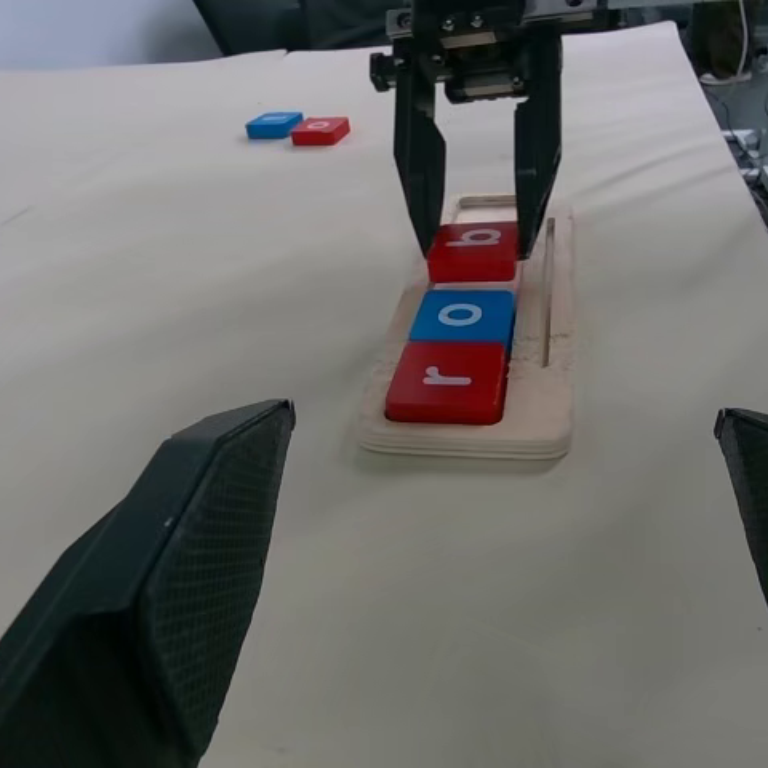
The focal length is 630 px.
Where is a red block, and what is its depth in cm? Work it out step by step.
Pixel: (447, 383)
Edges: (393, 380), (505, 384)
Apparent size = sqrt((505 - 393)^2 + (384 - 380)^2) = 112 px
Physical size: about 3.3 cm
Distance from the camera = focal length * physical size / apparent size = 630 * 3.3 / 112 = 18.6 cm
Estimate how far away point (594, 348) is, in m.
0.206
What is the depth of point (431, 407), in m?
0.176
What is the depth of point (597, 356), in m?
0.203
